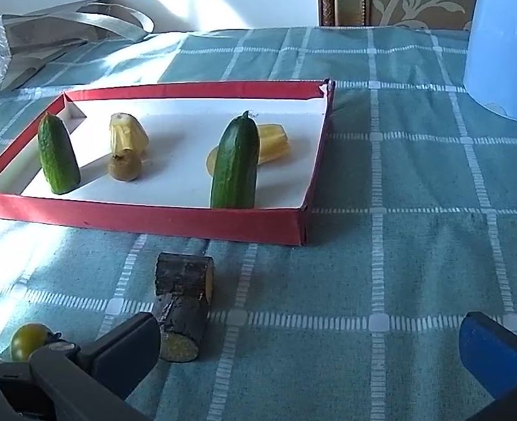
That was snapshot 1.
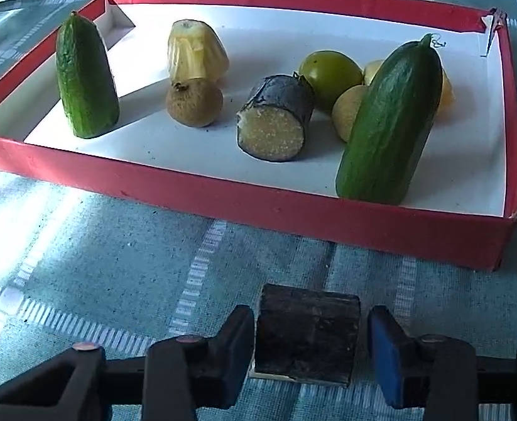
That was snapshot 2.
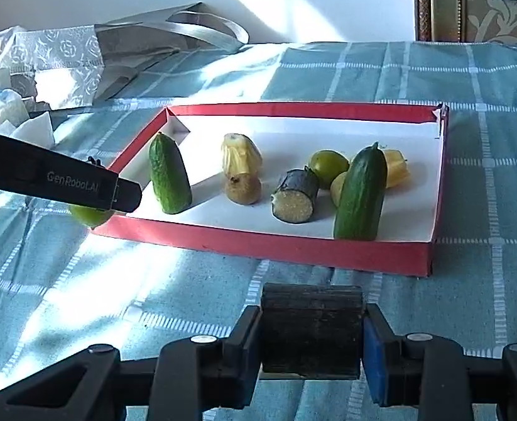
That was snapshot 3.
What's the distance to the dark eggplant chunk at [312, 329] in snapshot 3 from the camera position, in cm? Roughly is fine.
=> 13 cm
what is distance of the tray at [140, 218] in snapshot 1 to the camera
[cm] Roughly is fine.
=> 35 cm
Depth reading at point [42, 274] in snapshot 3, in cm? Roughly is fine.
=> 41 cm
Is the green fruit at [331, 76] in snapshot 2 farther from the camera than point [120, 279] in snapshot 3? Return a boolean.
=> false
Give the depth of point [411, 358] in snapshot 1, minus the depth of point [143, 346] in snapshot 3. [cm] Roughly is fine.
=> -7 cm
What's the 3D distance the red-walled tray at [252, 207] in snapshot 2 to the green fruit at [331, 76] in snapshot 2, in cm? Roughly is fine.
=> 9 cm
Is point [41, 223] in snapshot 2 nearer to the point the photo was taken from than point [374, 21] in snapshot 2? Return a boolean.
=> true
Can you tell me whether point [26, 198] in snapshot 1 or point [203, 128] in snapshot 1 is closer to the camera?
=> point [26, 198] in snapshot 1
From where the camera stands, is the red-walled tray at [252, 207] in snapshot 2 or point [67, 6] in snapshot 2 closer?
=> the red-walled tray at [252, 207] in snapshot 2
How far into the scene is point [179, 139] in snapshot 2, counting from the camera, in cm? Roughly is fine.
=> 26 cm
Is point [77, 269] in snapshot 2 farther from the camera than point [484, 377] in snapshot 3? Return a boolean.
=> true
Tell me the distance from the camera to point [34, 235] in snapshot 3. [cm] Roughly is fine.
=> 45 cm
